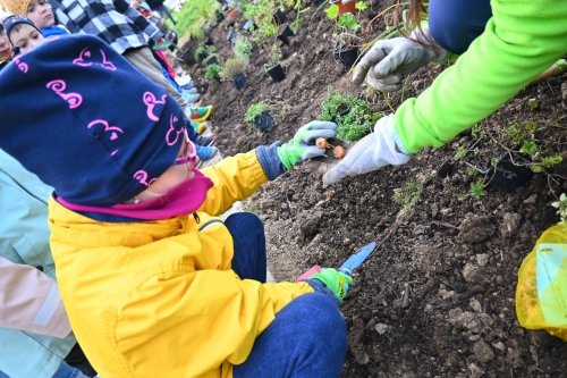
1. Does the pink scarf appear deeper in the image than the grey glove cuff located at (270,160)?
no
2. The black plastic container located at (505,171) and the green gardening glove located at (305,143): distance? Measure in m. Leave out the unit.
0.299
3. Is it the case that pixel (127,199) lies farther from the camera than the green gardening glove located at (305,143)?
no
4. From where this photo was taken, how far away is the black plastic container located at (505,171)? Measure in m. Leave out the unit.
0.842
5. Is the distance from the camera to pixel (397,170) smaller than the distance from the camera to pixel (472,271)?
no
